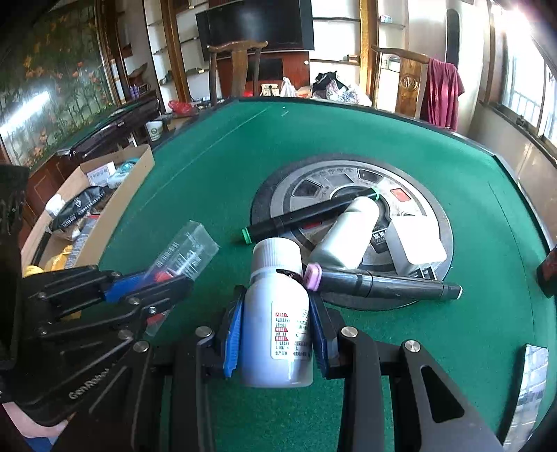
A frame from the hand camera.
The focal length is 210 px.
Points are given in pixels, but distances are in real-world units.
Q1. So how far is the spot at pixel [140, 243] from the spot at pixel [110, 291]?
A1. 116 millimetres

Q2. At which pixel can you see the pink-ended marker, and how far away, in mm? Not visible? Then just say 'unknown'.
A2. [379, 283], 121 millimetres

Q3. For this image, determine the depth of the spot at pixel [287, 297].
A3. 97 millimetres

Q4. Where in the image do you see a round metal disc, and how far from the camera (in mm)? Not visible? Then just say 'unknown'.
A4. [313, 187], 244 millimetres

Q5. Does this frame include the green-ended black marker? (Y/N)
A5. Y

